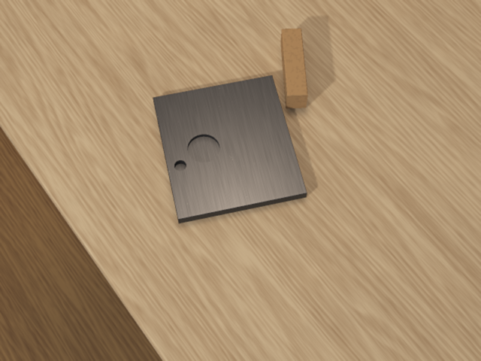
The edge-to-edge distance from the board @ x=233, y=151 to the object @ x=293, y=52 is 0.6 cm.
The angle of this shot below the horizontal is 63°.
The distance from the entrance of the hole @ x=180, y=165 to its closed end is 0.8 cm.
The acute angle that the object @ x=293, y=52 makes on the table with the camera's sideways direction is 88°.
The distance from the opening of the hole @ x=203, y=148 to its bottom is 0.5 cm.
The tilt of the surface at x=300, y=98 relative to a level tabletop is 89°.
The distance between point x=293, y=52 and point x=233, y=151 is 13.4 cm.
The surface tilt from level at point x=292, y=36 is 0°.
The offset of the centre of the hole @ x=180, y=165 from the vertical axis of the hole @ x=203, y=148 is 3.1 cm.
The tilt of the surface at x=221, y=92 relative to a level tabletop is 0°.
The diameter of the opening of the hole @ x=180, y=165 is 1.3 cm.
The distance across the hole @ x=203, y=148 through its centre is 3.4 cm.
